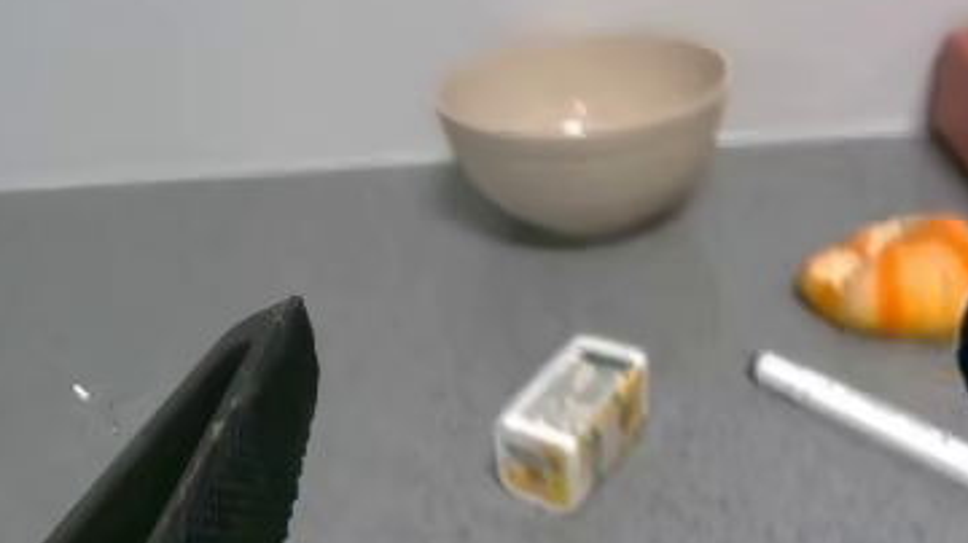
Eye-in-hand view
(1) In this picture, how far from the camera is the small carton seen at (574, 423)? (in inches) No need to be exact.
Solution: Roughly 15 in
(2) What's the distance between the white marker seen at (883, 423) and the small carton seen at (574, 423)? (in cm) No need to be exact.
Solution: Roughly 15 cm
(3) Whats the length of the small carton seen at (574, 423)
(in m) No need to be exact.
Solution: Roughly 0.09 m
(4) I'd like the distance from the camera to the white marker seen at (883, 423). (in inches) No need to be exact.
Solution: Roughly 16 in
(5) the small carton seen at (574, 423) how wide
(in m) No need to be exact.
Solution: Roughly 0.05 m
